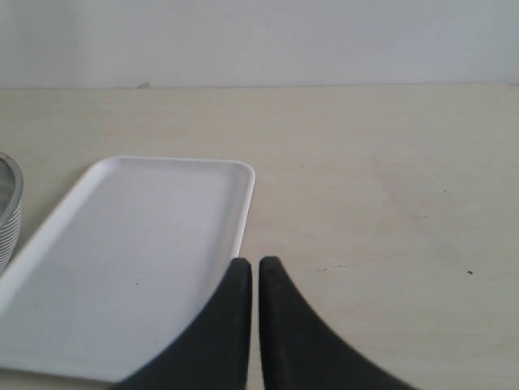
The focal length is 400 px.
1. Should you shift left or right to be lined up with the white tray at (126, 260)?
Left
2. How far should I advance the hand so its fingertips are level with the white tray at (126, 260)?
About 22 cm
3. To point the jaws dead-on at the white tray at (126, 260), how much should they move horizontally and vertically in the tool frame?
Left by 12 cm, then down by 13 cm
